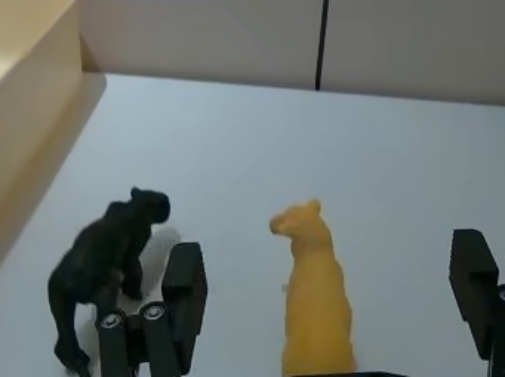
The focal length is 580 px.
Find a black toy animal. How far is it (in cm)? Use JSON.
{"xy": [99, 266], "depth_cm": 25.3}
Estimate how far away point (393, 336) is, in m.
0.302
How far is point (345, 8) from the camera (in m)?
0.473
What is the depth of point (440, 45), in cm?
49.4
